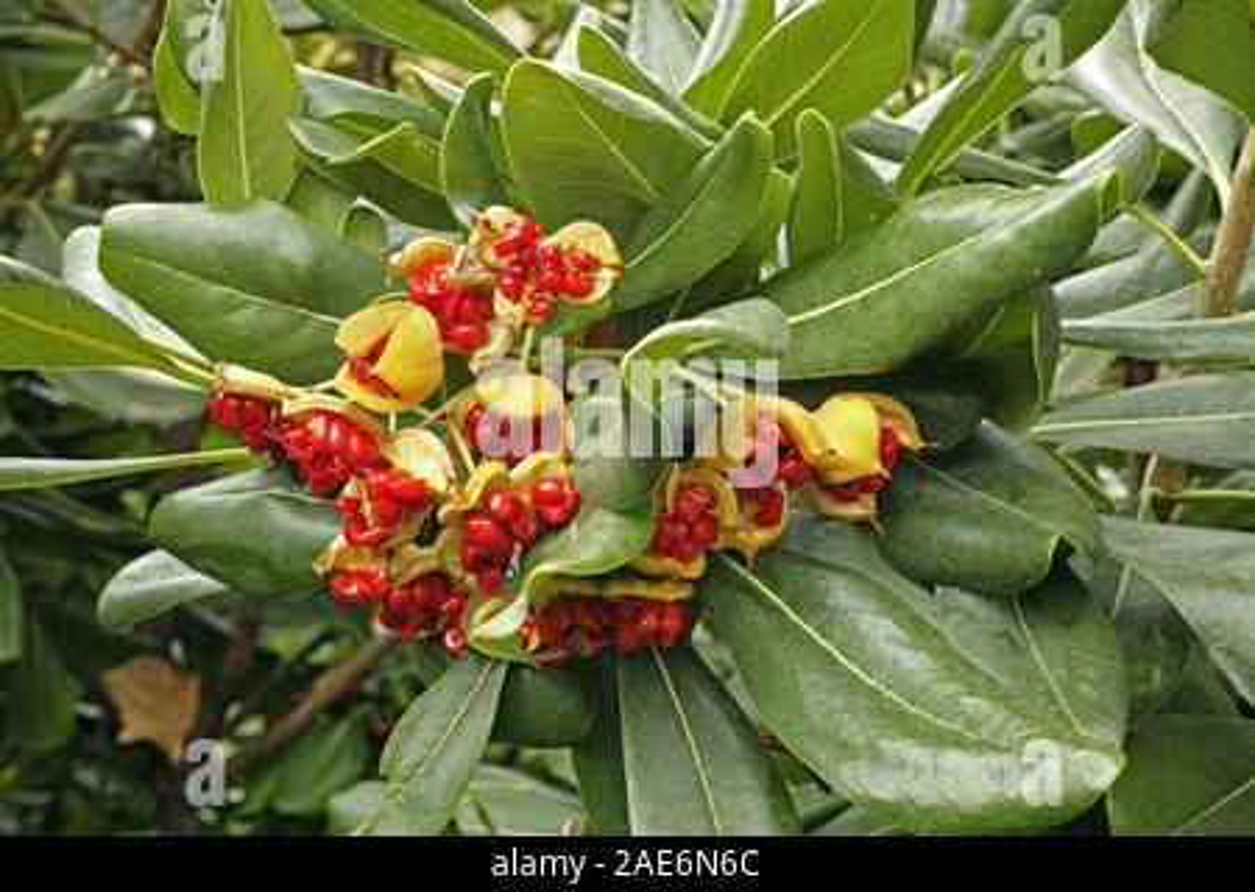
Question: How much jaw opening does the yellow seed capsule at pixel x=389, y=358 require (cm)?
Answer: 1.5 centimeters.

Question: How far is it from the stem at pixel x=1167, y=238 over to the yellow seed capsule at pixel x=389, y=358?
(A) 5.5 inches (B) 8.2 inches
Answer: (A) 5.5 inches

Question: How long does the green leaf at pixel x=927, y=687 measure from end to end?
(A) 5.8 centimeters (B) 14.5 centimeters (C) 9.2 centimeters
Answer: (A) 5.8 centimeters

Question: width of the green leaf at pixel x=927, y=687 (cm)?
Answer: 3.0 centimeters.

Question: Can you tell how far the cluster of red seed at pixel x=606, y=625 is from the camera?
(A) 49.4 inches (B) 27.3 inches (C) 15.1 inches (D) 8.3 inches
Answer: (C) 15.1 inches

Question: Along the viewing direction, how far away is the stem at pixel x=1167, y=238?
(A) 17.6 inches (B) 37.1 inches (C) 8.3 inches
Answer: (A) 17.6 inches

